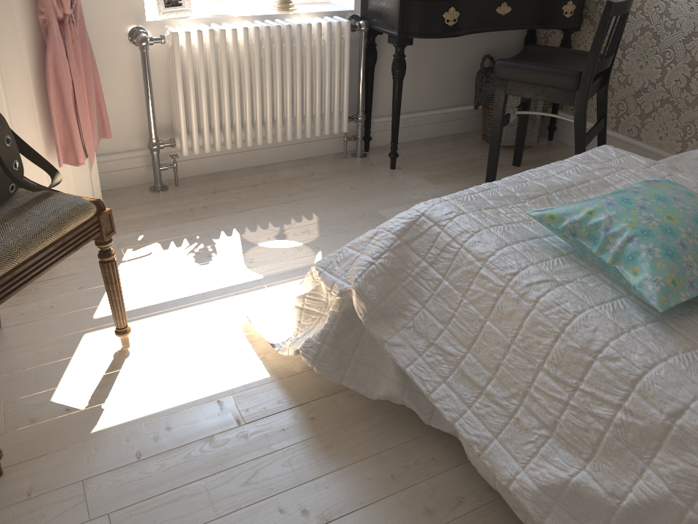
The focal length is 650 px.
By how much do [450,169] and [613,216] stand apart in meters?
1.85

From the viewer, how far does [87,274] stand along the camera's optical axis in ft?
7.15

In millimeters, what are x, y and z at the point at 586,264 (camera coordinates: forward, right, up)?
(1311, 480, -5)

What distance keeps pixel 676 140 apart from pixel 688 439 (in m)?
2.27

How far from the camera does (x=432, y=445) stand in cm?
157

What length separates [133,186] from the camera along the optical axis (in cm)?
281

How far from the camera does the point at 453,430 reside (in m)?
1.51

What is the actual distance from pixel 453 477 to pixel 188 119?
6.13ft

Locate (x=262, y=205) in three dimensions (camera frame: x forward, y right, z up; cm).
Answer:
(267, -36, 23)

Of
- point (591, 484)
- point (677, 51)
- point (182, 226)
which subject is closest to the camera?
point (591, 484)

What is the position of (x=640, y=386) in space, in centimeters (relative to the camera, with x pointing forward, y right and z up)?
(105, 47, -20)

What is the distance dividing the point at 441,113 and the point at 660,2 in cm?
116

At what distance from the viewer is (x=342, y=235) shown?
8.08 ft

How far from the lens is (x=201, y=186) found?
282 cm

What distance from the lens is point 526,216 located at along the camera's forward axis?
1.50 m

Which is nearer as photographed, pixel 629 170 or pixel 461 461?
pixel 461 461

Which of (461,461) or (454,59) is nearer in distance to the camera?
(461,461)

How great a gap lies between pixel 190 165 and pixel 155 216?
16.5 inches

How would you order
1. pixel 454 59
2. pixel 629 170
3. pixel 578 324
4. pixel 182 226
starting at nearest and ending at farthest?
pixel 578 324 < pixel 629 170 < pixel 182 226 < pixel 454 59

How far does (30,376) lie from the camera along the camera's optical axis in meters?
1.74

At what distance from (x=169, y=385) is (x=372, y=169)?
5.35 feet

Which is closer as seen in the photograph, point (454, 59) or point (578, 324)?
point (578, 324)

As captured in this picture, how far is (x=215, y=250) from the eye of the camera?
234 centimetres
